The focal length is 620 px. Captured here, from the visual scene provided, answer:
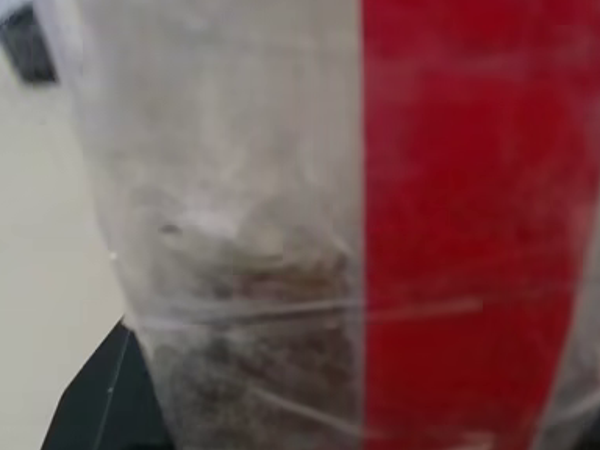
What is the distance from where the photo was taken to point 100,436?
0.063m

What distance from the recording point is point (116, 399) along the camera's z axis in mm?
67

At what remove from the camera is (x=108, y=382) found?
0.071 m

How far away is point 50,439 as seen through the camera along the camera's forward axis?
0.067 metres

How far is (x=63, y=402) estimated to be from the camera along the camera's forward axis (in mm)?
72

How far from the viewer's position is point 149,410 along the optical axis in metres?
0.064

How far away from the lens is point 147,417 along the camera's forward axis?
0.208 feet
